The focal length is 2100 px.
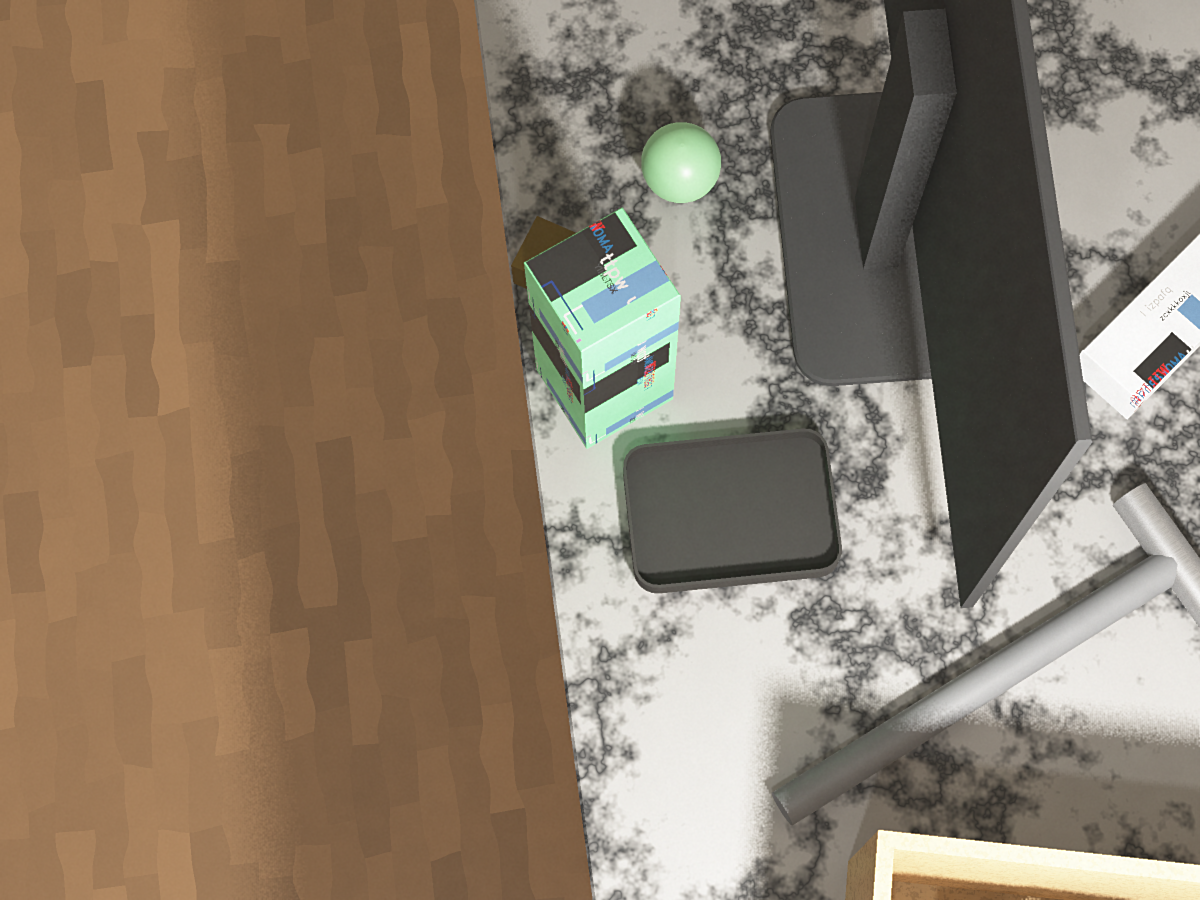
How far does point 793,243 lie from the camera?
149.2 cm

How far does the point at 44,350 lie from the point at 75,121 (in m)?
0.279

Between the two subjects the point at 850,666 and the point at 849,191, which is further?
the point at 849,191

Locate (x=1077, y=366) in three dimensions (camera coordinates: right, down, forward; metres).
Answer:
(0.230, -0.040, 1.015)

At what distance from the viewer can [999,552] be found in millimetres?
1208

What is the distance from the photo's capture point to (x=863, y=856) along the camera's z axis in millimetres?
1280

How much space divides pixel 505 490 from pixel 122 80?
0.666 metres

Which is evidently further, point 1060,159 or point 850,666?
point 1060,159

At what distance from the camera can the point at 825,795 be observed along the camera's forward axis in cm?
136.5

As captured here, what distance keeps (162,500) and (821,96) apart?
3.381 ft

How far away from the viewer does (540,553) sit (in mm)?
2255

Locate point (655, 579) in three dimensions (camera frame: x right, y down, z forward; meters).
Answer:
(0.038, 0.088, 1.428)

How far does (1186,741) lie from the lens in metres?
1.395

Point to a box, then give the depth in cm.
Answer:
(603, 326), 127.2 cm

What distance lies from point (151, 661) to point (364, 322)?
43.7 cm

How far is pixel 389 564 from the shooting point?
2.253 meters

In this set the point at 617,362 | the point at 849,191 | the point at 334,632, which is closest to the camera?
the point at 617,362

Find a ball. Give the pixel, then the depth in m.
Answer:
[681,162], 1.463 m

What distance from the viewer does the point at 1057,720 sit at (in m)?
1.400
